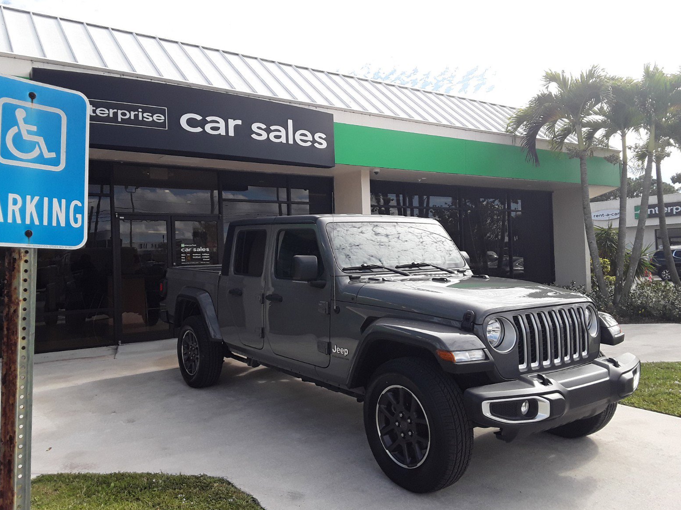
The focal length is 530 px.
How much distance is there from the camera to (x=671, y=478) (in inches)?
150

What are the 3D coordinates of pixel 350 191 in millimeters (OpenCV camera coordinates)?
(222, -1368, 11418)

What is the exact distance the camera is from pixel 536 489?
3.71 metres

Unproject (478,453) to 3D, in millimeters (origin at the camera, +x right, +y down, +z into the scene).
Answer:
(1142, 1647, 4393)

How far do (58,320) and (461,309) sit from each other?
26.3ft

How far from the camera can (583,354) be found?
3.98 m

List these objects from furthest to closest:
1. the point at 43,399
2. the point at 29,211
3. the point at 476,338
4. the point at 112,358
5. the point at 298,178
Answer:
the point at 298,178 → the point at 112,358 → the point at 43,399 → the point at 476,338 → the point at 29,211

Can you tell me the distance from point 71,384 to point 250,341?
3.01m

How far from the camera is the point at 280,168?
10.9m

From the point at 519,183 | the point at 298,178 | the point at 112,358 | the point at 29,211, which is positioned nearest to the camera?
the point at 29,211

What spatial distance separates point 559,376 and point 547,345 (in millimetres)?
232

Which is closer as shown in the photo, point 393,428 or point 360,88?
point 393,428

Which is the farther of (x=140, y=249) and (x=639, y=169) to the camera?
(x=639, y=169)

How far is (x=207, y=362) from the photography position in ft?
20.4

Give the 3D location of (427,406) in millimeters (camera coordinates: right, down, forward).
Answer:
(569, 988, 3457)

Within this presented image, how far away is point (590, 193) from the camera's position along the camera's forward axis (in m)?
16.4

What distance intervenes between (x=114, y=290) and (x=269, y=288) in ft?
18.2

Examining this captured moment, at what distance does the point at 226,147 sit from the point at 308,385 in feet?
14.3

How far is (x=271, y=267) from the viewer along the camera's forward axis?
5282mm

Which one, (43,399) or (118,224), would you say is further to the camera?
(118,224)

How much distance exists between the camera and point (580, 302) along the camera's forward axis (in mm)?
4108

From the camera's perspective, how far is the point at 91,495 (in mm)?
3675

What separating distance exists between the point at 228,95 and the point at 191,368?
15.4ft
